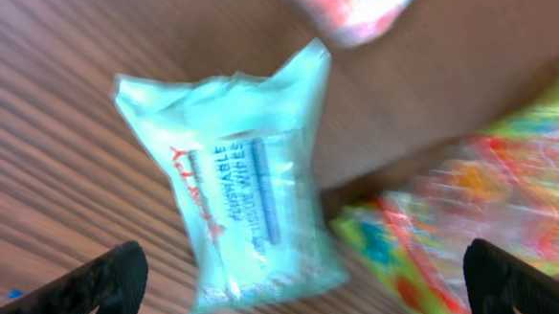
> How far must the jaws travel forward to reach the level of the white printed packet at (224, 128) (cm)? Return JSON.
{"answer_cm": 4.4}
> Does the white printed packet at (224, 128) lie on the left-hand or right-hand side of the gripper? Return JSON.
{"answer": "left"}
